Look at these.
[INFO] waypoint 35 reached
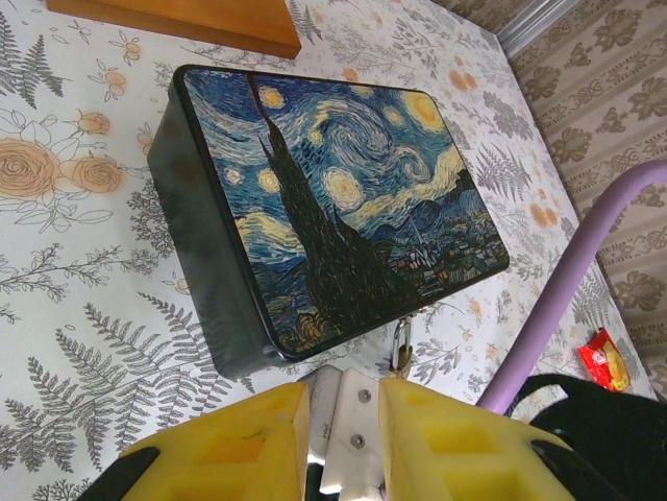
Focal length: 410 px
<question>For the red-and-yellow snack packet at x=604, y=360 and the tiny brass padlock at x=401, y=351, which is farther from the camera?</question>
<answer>the red-and-yellow snack packet</answer>
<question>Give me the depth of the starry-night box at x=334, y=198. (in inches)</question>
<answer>approximately 10.1 inches</answer>
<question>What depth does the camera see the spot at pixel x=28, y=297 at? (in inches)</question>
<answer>approximately 8.6 inches</answer>
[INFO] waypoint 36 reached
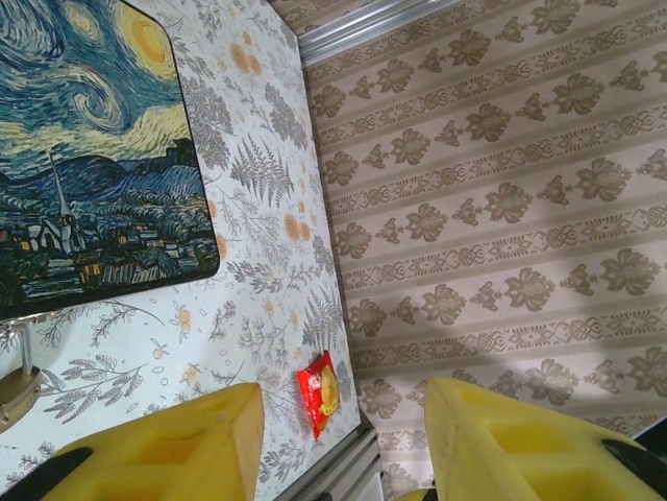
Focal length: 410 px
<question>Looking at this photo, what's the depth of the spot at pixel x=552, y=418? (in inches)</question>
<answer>approximately 2.8 inches</answer>
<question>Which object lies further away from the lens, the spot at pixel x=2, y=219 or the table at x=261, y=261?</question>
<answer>the table at x=261, y=261</answer>
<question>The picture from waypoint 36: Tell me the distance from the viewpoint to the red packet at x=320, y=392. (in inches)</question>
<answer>approximately 19.7 inches</answer>
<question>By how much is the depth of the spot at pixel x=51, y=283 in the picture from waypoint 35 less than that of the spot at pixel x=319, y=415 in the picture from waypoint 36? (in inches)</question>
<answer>10.4 inches</answer>
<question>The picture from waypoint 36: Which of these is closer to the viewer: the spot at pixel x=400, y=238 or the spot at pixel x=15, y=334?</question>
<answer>the spot at pixel x=15, y=334</answer>
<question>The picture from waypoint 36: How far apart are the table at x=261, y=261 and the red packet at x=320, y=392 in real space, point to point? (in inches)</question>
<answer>approximately 7.0 inches</answer>
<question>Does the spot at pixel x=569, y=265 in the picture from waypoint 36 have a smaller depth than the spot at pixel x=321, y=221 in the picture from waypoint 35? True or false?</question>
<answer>false</answer>
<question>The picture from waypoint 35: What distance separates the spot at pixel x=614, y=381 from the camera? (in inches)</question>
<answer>approximately 19.7 inches</answer>
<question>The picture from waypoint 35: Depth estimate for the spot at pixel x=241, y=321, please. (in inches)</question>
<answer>approximately 8.3 inches</answer>
